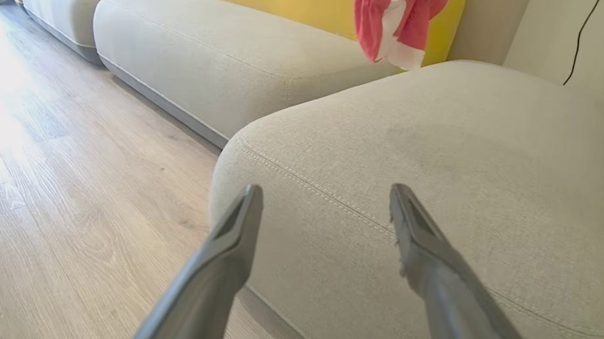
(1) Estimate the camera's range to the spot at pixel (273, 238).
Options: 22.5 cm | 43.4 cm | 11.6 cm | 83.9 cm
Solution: 43.4 cm
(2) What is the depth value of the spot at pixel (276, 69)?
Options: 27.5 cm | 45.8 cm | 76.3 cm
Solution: 76.3 cm
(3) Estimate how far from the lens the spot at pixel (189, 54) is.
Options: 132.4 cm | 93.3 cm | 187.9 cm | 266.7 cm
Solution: 93.3 cm
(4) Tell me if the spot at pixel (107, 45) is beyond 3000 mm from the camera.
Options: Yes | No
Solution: No
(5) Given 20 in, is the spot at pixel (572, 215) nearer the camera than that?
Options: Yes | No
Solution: Yes
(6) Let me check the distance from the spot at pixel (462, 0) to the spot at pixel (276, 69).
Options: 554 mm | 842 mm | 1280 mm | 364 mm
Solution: 842 mm
